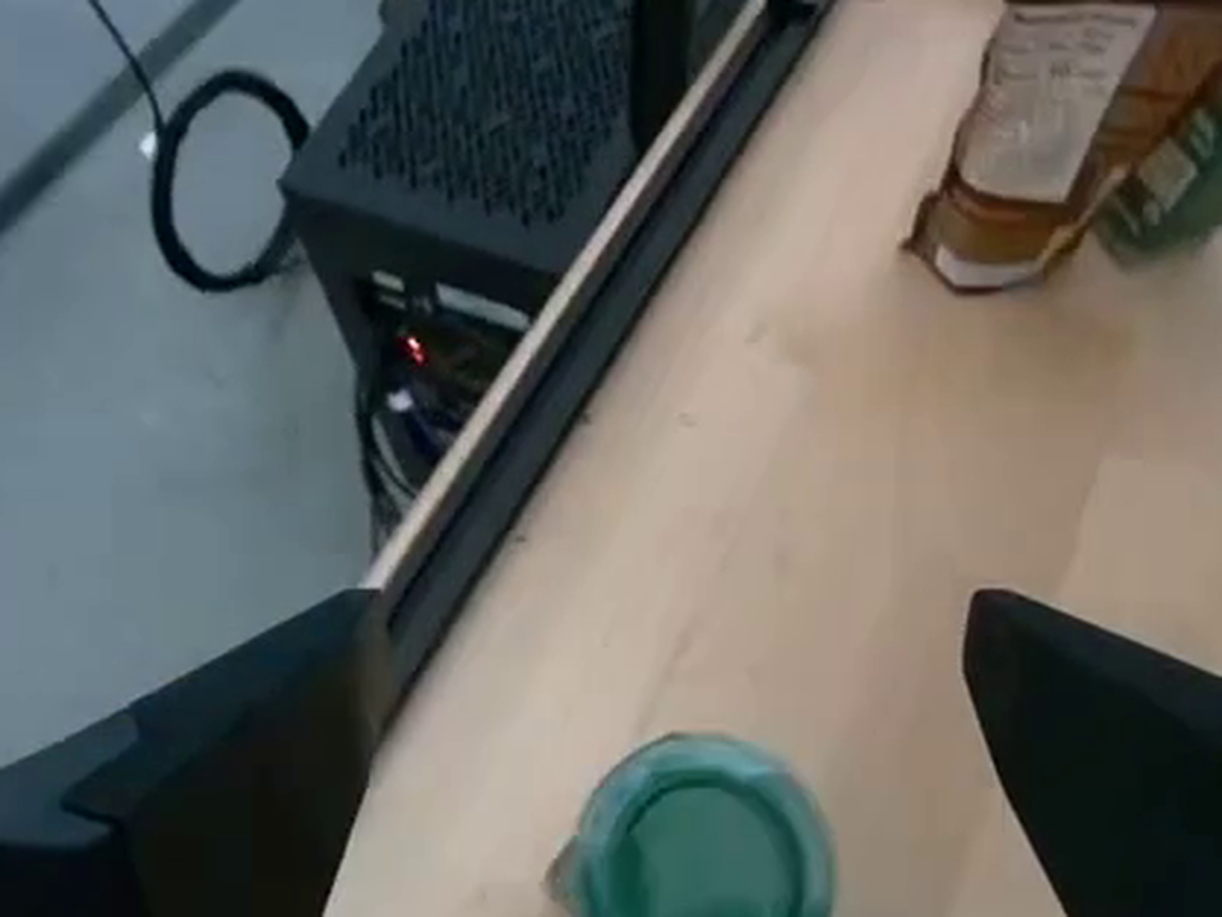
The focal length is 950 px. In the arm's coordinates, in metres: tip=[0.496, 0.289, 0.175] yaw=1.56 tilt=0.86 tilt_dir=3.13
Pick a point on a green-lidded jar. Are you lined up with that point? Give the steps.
Green-lidded jar: pixel (693, 865)
Spot straight below the gripper: (649, 771)
Gap right in the image ≈ 0.007 m
Gap up in the image ≈ -0.016 m
Image right, in the arm's axes = (cos(yaw), sin(yaw)) = (cos(1.56), sin(1.56)) = (0.011, 1.000)
Image up, in the arm's axes = (-sin(yaw), cos(yaw)) = (-1.000, 0.011)
Move = gap right × image right + gap up × image up = 0.007 × (0.011, 1.000) + (-0.016) × (-1.000, 0.011) = (0.016, 0.007) m
New position = tip + move = (0.496, 0.289) + (0.016, 0.007) = (0.512, 0.296) m
Distance to move = √(0.016² + 0.007²) = 0.017 m
Lined up (within 0.02 m)? 0.017 < 0.02, so yes
